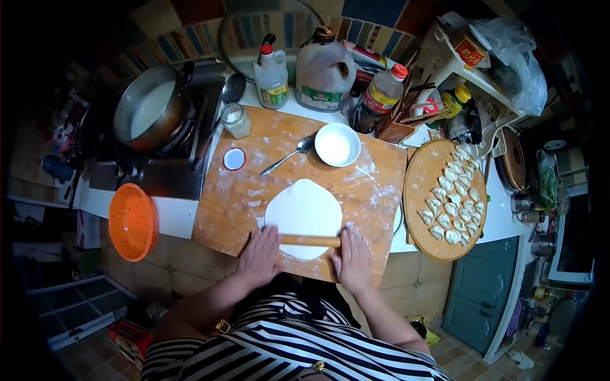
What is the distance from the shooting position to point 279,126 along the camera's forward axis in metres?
0.535

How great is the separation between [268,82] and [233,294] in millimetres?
513

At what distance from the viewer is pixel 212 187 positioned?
20.02 inches

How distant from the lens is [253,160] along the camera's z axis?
52.1 centimetres

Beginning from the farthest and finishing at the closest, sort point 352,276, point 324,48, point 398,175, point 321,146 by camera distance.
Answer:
1. point 398,175
2. point 321,146
3. point 352,276
4. point 324,48

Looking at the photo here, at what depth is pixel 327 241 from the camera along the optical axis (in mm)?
481

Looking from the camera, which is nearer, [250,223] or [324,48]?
[324,48]

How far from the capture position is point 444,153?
53.4 centimetres

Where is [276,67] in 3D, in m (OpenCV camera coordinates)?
(-0.069, -0.304, 0.404)

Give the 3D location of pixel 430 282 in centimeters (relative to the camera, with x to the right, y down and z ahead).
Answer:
(106.8, 76.5, 127.6)

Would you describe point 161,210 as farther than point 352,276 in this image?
Yes

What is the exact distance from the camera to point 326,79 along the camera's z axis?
0.411 metres

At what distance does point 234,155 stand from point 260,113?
0.146 m

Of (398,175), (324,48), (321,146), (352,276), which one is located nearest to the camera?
(324,48)

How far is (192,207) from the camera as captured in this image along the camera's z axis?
519 mm

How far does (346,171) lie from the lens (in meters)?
0.529

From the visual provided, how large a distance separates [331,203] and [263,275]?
25.1 centimetres

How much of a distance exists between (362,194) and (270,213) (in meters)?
0.252

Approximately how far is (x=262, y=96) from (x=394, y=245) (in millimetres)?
574

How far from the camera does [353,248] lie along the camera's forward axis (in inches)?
18.00

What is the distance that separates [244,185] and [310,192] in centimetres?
17.9

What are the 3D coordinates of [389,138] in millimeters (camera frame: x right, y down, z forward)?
(253, -160, 534)
